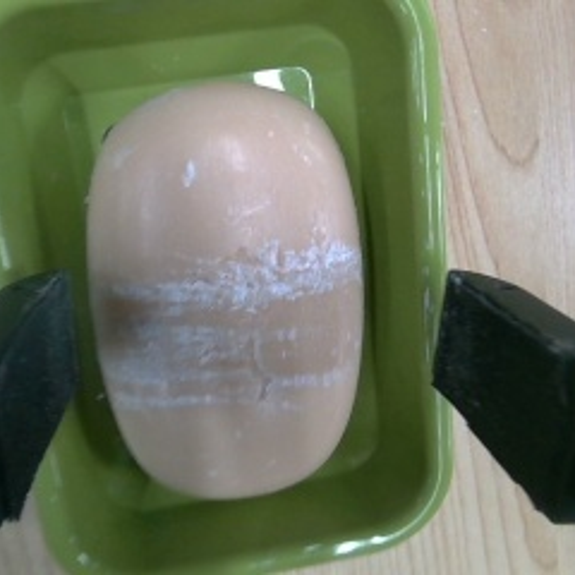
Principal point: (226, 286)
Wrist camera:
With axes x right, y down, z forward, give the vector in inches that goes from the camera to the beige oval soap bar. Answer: (0.0, -0.2, 3.8)
